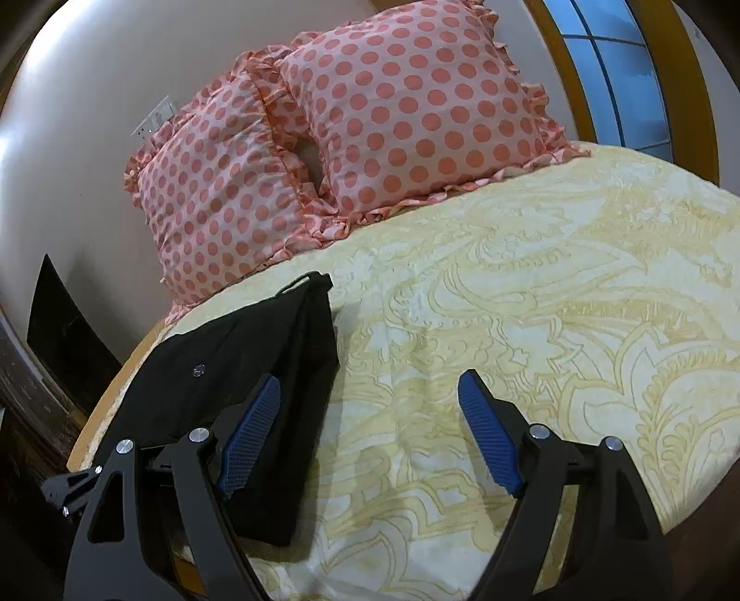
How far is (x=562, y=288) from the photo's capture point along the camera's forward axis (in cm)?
15.8

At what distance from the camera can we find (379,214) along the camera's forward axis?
17.37 inches

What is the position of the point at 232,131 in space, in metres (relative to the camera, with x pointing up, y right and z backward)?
(0.332, -0.267, -0.438)

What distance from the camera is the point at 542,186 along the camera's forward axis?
293 mm

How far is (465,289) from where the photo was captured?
0.20 metres

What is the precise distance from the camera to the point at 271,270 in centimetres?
49.1

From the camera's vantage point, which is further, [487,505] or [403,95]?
[403,95]

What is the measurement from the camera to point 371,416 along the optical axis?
15.2cm

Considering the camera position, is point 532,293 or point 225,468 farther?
point 532,293

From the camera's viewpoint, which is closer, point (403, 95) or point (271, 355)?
point (271, 355)

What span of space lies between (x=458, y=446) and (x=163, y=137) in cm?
81.0

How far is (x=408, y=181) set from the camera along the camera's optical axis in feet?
1.34

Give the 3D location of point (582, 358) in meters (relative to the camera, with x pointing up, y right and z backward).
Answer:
(-0.029, 0.110, -0.115)

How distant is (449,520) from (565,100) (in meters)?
0.77

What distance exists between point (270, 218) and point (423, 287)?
36.5 cm

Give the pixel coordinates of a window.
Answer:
(615, 79)

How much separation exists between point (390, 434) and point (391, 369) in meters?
0.04

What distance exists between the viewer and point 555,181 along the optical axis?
0.29 metres
